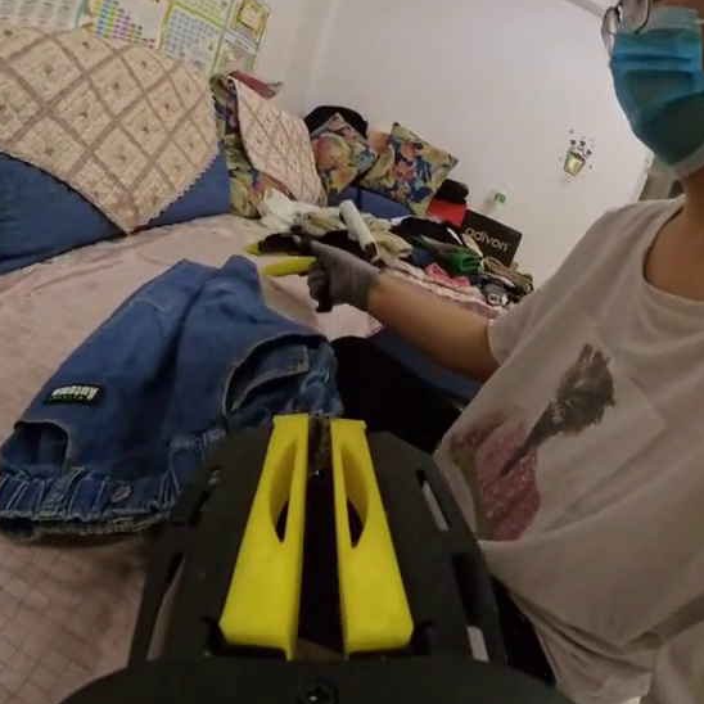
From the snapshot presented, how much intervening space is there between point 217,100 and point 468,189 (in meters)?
2.696

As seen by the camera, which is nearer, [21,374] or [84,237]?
[21,374]

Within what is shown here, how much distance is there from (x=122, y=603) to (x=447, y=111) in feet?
14.652

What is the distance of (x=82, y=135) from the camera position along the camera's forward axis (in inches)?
40.33

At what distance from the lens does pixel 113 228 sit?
1.284 meters

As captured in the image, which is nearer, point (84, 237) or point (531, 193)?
point (84, 237)

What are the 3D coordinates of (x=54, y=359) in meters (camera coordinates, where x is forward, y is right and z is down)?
(0.622, -0.638, -0.014)

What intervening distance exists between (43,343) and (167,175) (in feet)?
3.901

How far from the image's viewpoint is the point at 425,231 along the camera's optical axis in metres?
2.643

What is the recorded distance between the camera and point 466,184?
3718mm

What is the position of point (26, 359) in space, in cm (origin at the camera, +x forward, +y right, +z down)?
(59.0, -70.1, -2.0)

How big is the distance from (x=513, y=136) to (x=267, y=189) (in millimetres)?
2755

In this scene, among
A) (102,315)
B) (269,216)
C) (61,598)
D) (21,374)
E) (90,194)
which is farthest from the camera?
(269,216)

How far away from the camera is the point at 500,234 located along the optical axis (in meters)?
3.565

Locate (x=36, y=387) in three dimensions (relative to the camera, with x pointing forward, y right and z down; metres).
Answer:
(0.541, -0.616, 0.040)

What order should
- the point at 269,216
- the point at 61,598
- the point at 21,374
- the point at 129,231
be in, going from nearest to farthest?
the point at 61,598 → the point at 21,374 → the point at 129,231 → the point at 269,216

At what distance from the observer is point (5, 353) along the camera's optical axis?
22.62 inches

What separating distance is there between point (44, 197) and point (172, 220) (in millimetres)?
755

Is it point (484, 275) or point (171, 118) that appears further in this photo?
point (484, 275)

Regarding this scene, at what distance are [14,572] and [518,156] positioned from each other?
4560 millimetres

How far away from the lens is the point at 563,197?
350.5 cm

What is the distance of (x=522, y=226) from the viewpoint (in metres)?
3.742

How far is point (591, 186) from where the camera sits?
11.020 feet
